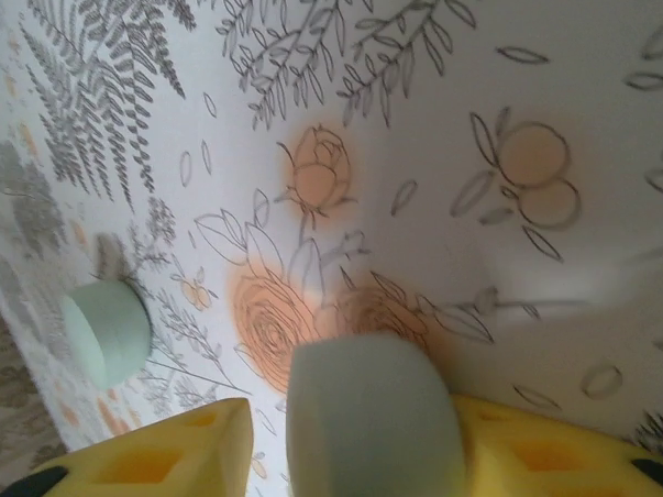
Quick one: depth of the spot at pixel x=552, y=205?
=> Approx. 0.063 m.
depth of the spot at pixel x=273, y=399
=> Approx. 0.144 m.
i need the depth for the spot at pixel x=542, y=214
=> Approx. 0.065 m.
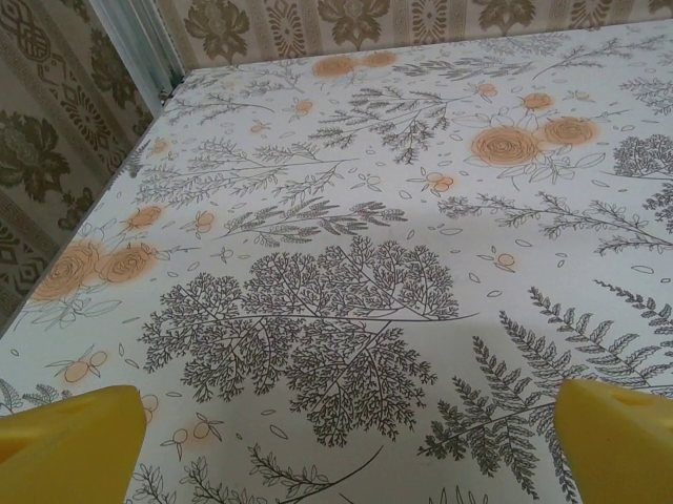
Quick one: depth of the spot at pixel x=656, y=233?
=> Approx. 0.198 m.
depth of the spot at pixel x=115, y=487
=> Approx. 0.083 m.
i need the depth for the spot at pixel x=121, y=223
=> Approx. 0.270 m.
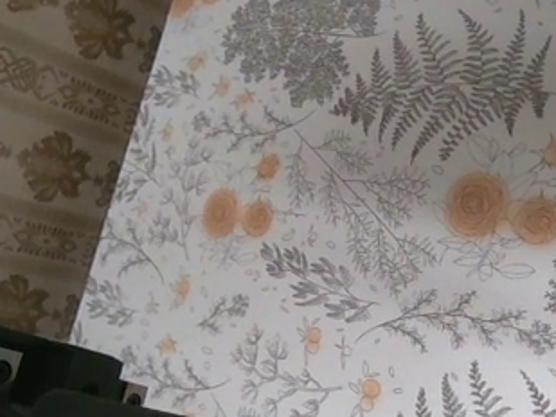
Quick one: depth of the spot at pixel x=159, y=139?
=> Approx. 0.630 m.
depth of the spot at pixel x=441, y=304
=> Approx. 0.409 m.
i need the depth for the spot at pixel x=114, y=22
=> Approx. 0.710 m.
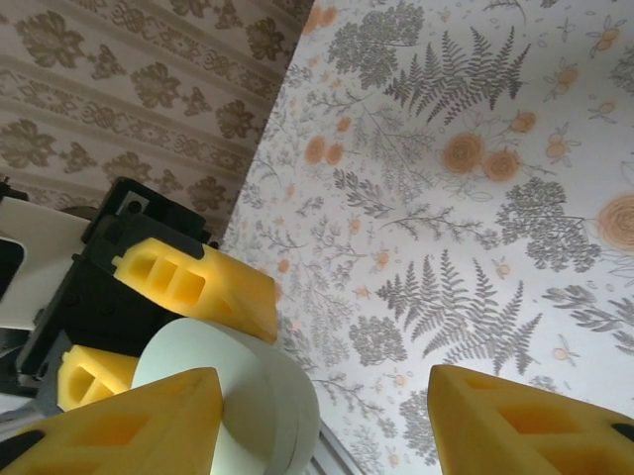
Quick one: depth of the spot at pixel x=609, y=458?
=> Approx. 0.057 m.
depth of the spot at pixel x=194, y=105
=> Approx. 0.627 m.
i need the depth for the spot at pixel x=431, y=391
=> Approx. 0.091 m.
